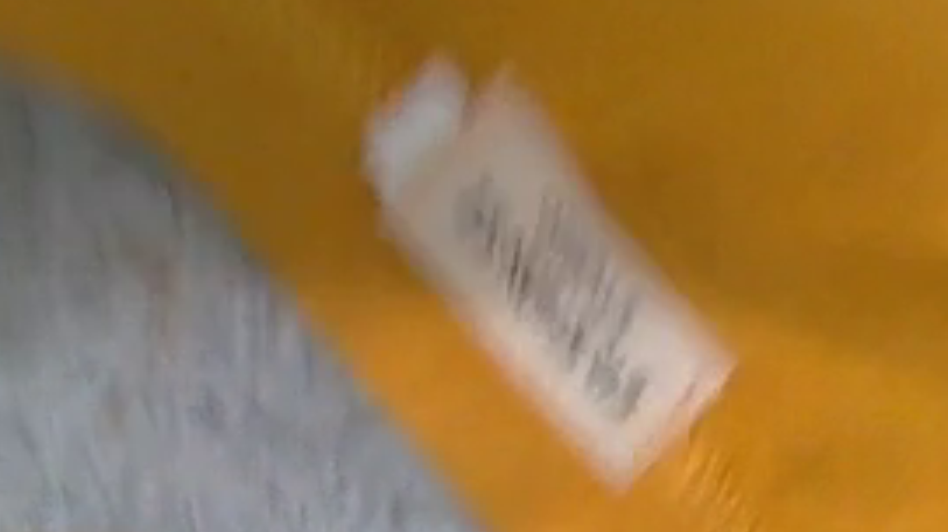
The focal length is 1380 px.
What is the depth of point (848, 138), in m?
0.140
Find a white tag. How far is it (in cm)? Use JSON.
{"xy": [487, 197], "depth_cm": 13.6}
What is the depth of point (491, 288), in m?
0.138
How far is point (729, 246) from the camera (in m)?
0.142
